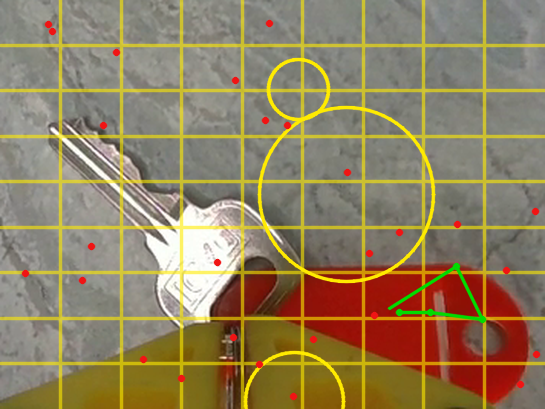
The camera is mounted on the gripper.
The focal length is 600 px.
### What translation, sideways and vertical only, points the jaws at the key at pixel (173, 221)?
Left 11 millimeters, up 11 millimeters

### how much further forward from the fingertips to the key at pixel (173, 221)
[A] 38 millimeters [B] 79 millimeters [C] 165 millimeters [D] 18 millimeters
[D]

